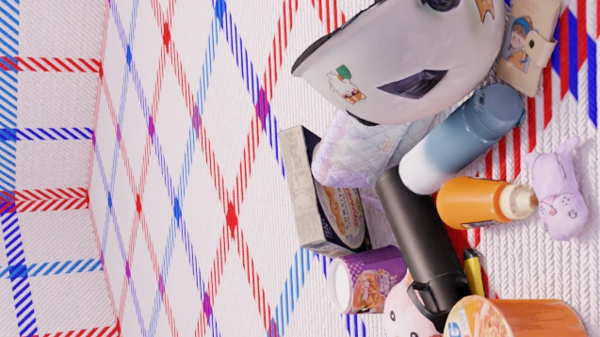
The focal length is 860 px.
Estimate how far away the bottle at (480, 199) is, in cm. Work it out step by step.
Edge pixels: (436, 207), (533, 191)
True size parallel to the image plane ≈ 11.7 cm
Size in the image = √((533 − 436)² + (207 − 191)²) = 98 px
Distance = focal length × true size / size in the image = 860 × 11.7 / 98 = 102.7 cm
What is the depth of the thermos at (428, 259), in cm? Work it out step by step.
Edge pixels: (390, 168), (442, 331)
True size parallel to the image plane ≈ 22.4 cm
Size in the image = √((442 − 390)² + (331 − 168)²) = 171 px
Distance = focal length × true size / size in the image = 860 × 22.4 / 171 = 112.7 cm
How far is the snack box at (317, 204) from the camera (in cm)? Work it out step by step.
Edge pixels: (304, 126), (333, 257)
True size parallel to the image plane ≈ 20.3 cm
Size in the image = √((333 − 304)² + (257 − 126)²) = 134 px
Distance = focal length × true size / size in the image = 860 × 20.3 / 134 = 130.3 cm
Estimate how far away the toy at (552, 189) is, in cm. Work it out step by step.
Edge pixels: (549, 151), (573, 238)
True size parallel to the image plane ≈ 9.6 cm
Size in the image = √((573 − 549)² + (238 − 151)²) = 90 px
Distance = focal length × true size / size in the image = 860 × 9.6 / 90 = 91.7 cm
